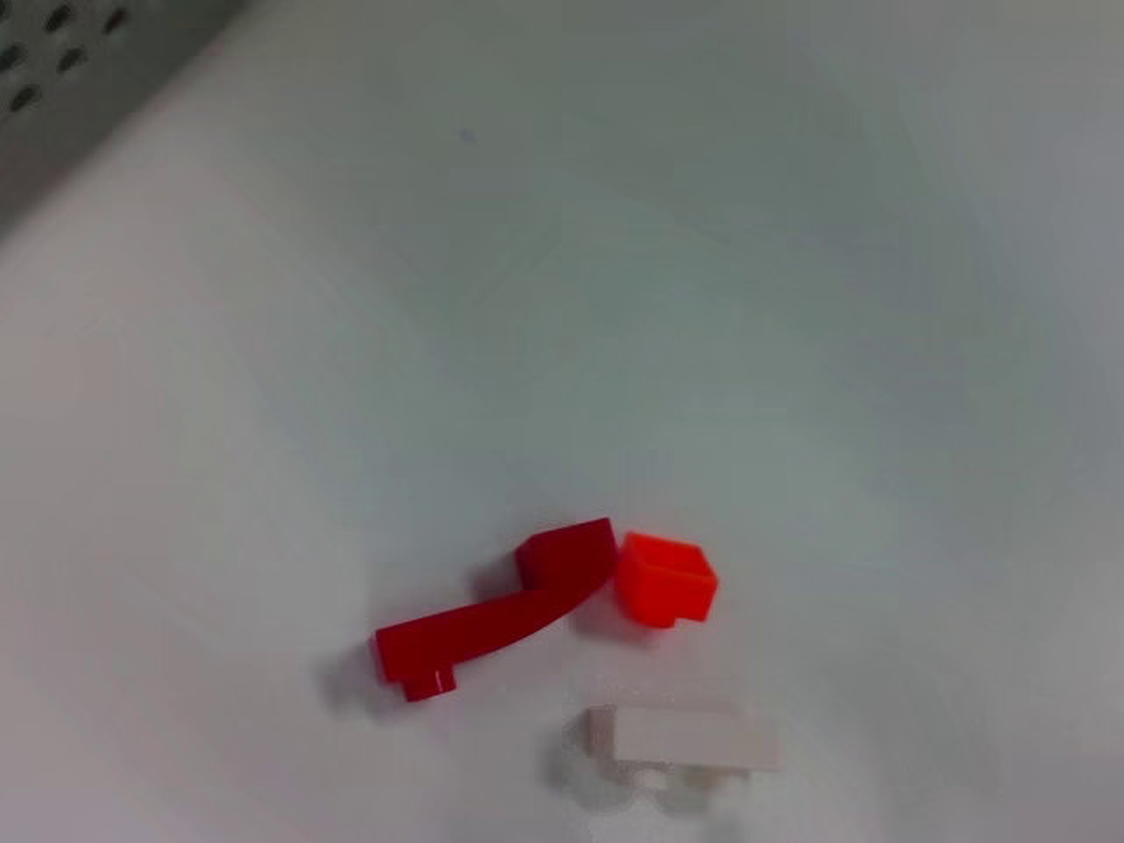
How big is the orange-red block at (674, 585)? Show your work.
True size ≈ 1.9 cm
Opposite edges: (616, 574), (713, 593)
Apparent size = √((713 - 616)² + (593 - 574)²) = 99 px
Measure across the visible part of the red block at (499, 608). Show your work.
True size ≈ 4.8 cm
Opposite edges: (385, 678), (613, 539)
Apparent size = √((613 - 385)² + (678 - 539)²) = 267 px
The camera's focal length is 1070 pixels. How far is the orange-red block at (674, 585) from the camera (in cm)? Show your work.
Depth = focal length × true size / apparent size = 1070 × 1.9 / 99 = 20.5 cm
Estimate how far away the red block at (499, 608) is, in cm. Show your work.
Depth = focal length × true size / apparent size = 1070 × 4.8 / 267 = 19.2 cm
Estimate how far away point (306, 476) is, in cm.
20.1
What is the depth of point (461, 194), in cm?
22.5
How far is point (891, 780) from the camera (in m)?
0.212
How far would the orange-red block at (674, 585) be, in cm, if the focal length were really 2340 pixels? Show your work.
Depth = focal length × true size / apparent size = 2340 × 1.9 / 99 = 44.9 cm
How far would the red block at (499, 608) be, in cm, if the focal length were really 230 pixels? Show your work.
Depth = focal length × true size / apparent size = 230 × 4.8 / 267 = 4.1 cm
